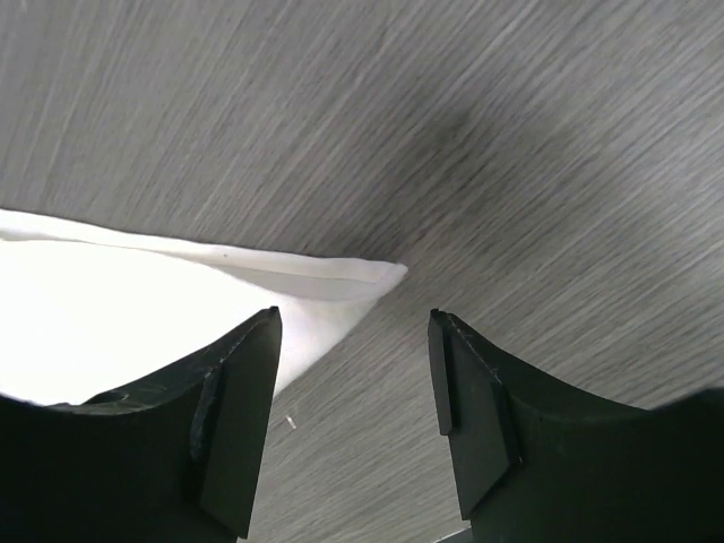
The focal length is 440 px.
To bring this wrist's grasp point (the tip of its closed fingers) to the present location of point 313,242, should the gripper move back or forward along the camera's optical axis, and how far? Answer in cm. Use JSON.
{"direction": "forward", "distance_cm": 4.4}

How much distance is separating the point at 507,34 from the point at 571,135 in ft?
0.13

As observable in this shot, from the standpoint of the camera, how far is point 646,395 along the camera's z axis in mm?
165

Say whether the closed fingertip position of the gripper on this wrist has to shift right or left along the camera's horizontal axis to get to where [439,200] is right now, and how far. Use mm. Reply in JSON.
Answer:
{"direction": "right", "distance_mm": 32}

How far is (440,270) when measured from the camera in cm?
17.8

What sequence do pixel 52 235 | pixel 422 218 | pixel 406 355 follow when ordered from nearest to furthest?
pixel 422 218 < pixel 406 355 < pixel 52 235

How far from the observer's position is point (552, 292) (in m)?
0.17

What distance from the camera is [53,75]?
21.5 cm

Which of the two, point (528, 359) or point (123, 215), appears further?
point (123, 215)

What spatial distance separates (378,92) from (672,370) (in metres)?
0.15

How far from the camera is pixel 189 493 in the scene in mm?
75

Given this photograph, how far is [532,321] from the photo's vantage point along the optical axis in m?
0.17

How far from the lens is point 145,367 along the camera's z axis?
0.26 metres

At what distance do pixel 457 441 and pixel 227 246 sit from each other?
5.56 inches

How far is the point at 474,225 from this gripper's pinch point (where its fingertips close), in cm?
6.0

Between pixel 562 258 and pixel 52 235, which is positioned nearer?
pixel 562 258

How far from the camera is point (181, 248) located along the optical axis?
0.22 m

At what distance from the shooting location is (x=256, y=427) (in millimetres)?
118

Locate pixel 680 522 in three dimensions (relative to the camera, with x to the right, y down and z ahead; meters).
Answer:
(0.029, 0.023, 0.040)

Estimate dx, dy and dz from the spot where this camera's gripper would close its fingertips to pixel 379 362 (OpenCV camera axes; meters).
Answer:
(0.010, 0.024, 0.052)

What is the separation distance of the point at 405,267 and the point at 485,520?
9.4cm

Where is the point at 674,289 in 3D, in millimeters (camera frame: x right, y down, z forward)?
(107, 6, 151)

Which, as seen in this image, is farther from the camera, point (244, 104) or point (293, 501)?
point (293, 501)

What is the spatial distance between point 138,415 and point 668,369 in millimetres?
174

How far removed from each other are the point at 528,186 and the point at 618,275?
4.5 centimetres

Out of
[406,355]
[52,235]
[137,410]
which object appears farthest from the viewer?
[52,235]

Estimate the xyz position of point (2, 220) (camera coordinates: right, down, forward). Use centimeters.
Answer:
(-21.5, -3.0, 26.1)
